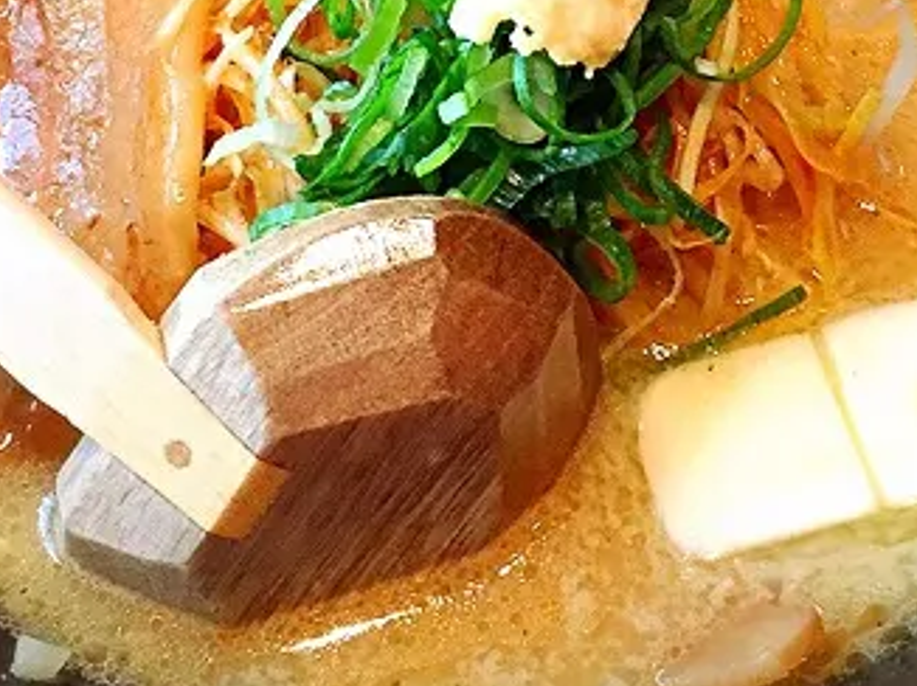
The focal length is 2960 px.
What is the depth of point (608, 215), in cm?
34.9
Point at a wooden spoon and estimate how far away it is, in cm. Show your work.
Position in the image: (355, 409)
Opposite edges: (85, 566), (569, 279)
Size in pixels = sqrt((569 - 85)**2 + (566 - 279)**2) = 563 px
Physical size ~ 6.0 cm
Distance from the camera = focal length * physical size / size in pixels = 2960 * 6.0 / 563 = 31.5 cm
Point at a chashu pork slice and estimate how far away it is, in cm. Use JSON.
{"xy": [46, 74], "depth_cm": 37.0}
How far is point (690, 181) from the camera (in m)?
0.36
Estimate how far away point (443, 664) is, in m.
0.33
